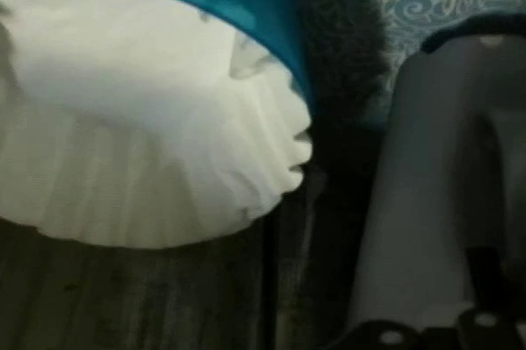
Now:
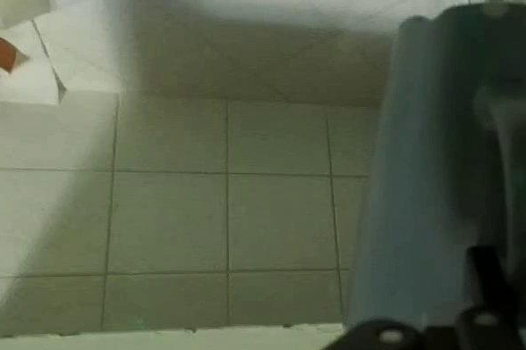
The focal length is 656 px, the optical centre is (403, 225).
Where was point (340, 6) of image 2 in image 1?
out of view
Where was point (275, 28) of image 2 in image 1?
out of view
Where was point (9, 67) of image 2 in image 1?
out of view
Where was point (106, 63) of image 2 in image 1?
out of view
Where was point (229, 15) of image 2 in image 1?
out of view
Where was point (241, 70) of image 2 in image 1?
out of view
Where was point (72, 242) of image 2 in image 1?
out of view
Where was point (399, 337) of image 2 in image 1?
on the gripper
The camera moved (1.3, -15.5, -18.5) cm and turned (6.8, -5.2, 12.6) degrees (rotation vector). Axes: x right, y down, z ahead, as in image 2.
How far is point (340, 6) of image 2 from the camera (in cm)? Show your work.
Same point in image 1: out of view, so can't triangulate
Estimated depth ≈ 62.1 cm
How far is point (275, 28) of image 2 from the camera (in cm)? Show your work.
Same point in image 1: out of view, so can't triangulate
Estimated depth ≈ 63.9 cm
